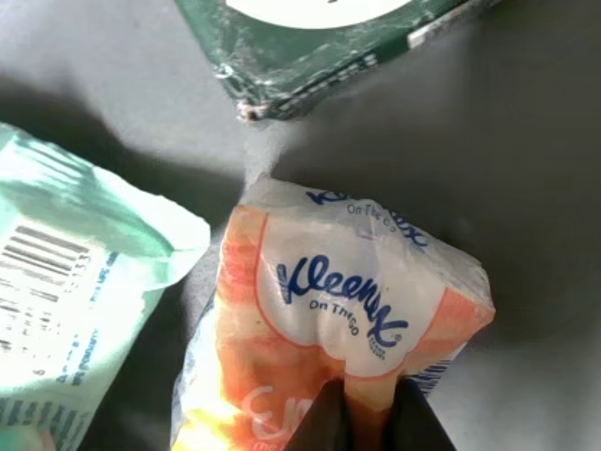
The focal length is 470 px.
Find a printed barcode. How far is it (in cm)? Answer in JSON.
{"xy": [43, 261], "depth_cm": 8.5}
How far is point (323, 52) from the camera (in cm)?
7.5
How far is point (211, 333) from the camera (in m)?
0.08
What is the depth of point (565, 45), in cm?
9.4
